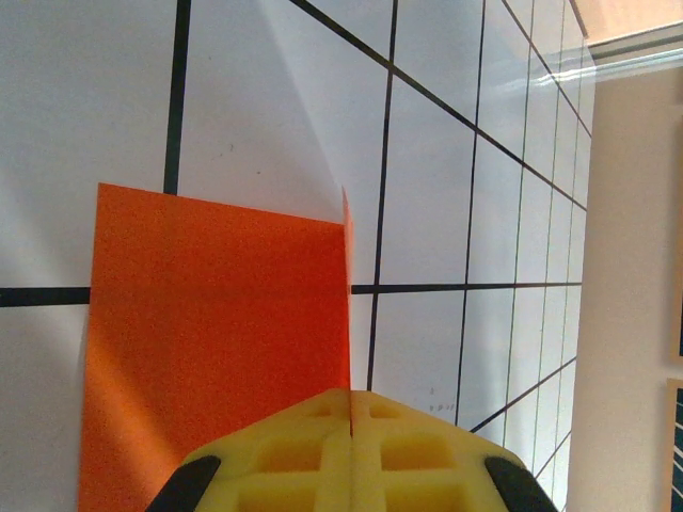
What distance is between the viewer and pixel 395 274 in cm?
20.1

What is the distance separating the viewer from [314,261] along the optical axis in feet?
0.514

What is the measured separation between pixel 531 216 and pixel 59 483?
37.3cm

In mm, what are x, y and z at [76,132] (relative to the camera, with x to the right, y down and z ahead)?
(-59, -28, 94)

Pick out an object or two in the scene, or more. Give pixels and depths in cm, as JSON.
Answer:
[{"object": "wooden wall", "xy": [635, 266], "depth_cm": 57.4}, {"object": "paper", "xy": [215, 332], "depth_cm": 12.5}]

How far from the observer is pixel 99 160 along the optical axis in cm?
9.8

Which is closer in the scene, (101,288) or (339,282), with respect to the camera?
(101,288)

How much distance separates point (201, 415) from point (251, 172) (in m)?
0.075

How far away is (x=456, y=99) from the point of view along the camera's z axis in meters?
0.242

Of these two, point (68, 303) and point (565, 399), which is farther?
point (565, 399)

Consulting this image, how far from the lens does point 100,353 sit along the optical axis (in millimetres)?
101

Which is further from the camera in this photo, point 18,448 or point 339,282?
point 339,282

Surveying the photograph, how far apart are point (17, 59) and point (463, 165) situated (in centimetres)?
22.1

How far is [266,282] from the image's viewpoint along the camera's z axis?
13.9 centimetres

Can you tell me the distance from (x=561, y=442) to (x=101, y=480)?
568mm

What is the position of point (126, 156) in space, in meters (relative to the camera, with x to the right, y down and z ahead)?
(-0.052, -0.025, 0.103)

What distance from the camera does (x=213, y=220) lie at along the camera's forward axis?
123 millimetres

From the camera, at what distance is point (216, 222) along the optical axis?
0.124 metres
